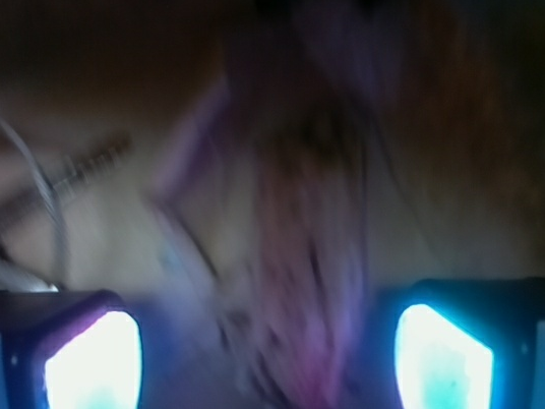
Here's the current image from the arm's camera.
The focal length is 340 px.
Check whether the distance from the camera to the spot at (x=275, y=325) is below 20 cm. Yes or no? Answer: Yes
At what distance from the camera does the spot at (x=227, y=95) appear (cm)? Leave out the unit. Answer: 7.9
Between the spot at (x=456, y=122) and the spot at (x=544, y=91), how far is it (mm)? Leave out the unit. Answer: 28
